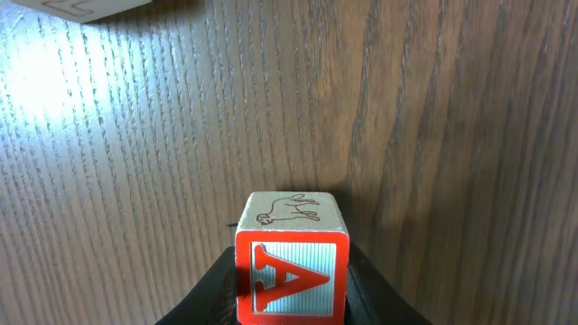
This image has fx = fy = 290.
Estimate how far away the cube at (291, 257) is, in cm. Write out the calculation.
True size: about 2.9 cm
Edges: (236, 257), (348, 257)
Size in pixels = 348 - 236 = 112 px
Depth = focal length * true size / size in pixels = 290 * 2.9 / 112 = 7.5 cm
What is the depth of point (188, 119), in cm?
11.1
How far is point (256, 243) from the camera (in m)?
0.07
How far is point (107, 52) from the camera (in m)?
0.10
